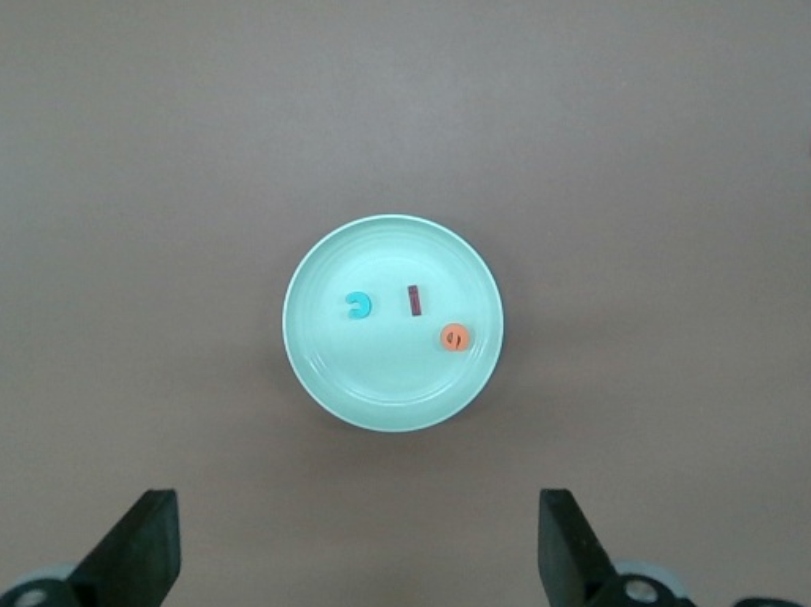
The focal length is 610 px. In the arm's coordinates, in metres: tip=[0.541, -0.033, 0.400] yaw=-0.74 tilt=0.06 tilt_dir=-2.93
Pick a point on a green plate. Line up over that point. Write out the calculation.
Green plate: pixel (382, 371)
Where the gripper would land: (404, 279)
Gap right in the picture: about -0.022 m
Gap up in the picture: about -0.085 m
Picture right, in the arm's axes = (cos(yaw), sin(yaw)) = (cos(-0.74), sin(-0.74)) = (0.738, -0.674)
Picture up, in the arm's axes = (-sin(yaw), cos(yaw)) = (0.674, 0.738)
Move = gap right * picture right + gap up * picture up = -0.022 * (0.738, -0.674) + (-0.085) * (0.674, 0.738) = (-0.074, -0.048) m
Target = tip + move = (0.541, -0.033) + (-0.074, -0.048) = (0.467, -0.081) m
Distance to move = sqrt((-0.074)^2 + (-0.048)^2) = 0.088 m
Lined up to begin with (within 0.02 m)? 0.088 >= 0.02, so no
